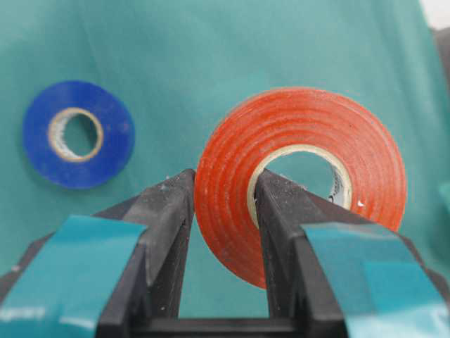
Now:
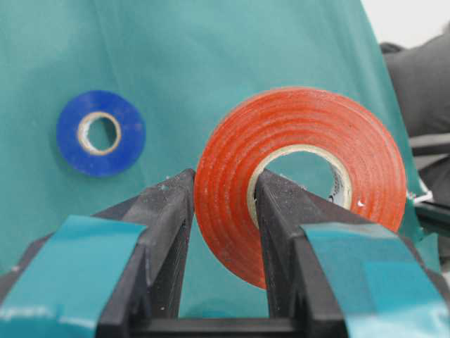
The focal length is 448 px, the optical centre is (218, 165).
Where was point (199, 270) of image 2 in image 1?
[199, 301]
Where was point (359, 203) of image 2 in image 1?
moved
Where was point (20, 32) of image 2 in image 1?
out of view
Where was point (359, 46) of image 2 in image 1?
[401, 28]
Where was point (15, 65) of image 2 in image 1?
out of view
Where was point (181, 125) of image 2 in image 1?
[179, 125]
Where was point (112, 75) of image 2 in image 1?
[93, 62]
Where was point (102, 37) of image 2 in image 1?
[80, 14]
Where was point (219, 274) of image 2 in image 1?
[224, 307]
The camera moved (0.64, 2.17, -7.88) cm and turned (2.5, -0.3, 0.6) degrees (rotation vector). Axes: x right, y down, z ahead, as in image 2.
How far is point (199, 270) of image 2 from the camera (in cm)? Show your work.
In image 1: (199, 301)
Lens distortion: small
Without the rotation = (199, 301) rotated by (-2.5, 0.3, -0.6) degrees = (203, 323)
Shift in y = 323 - 270 = 53 px
Pixels from centre = 323 - 165 = 158 px
Depth = (focal length * move down - pixels from centre * move ahead) / shift = (448 * 2.17 - 158 * (-7.88)) / 53 = (972.16 - (-1245.04)) / 53 = 2217.2 / 53 = 41.8 cm
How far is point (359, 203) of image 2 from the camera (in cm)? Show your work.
In image 1: it moved, so can't triangulate
Depth: about 14.8 cm
